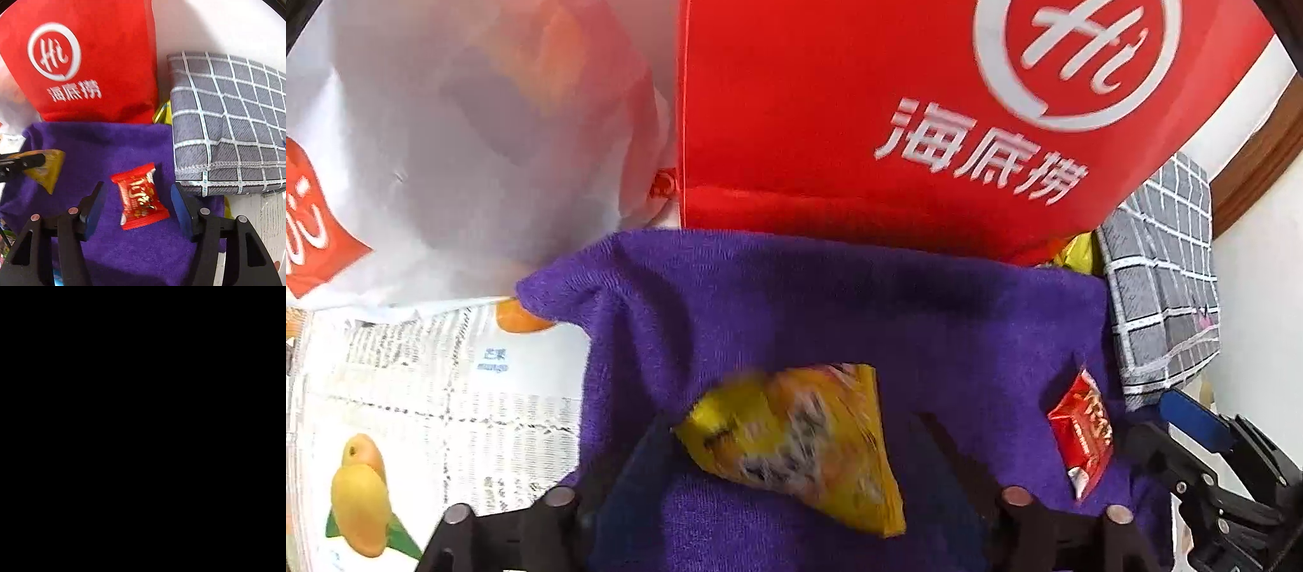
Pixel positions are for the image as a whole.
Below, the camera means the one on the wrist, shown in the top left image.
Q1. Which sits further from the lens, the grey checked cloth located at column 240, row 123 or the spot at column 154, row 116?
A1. spot at column 154, row 116

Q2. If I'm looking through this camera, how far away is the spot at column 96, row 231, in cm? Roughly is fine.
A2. 14

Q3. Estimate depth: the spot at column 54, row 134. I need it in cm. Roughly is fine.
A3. 22

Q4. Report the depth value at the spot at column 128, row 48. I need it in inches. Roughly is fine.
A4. 4

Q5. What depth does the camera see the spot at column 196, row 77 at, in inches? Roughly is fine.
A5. 7

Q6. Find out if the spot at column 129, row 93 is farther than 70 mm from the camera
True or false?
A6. true

